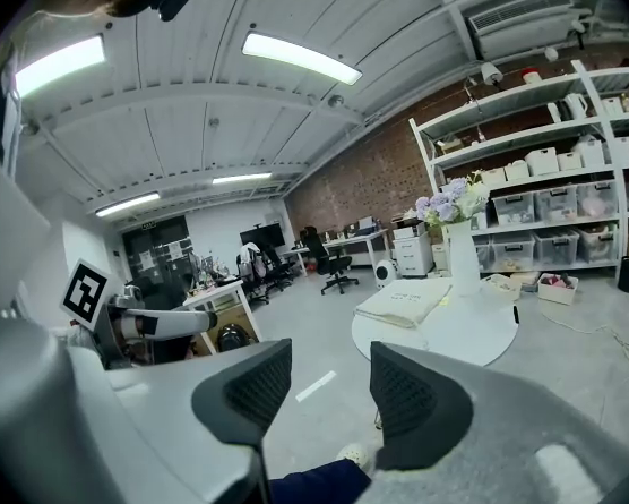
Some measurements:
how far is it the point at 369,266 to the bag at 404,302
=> 10.2 feet
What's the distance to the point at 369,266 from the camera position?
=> 11.4 feet
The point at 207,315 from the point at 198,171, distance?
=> 12.1 feet
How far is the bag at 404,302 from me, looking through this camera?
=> 1.6 feet
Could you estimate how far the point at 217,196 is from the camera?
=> 13.7 feet
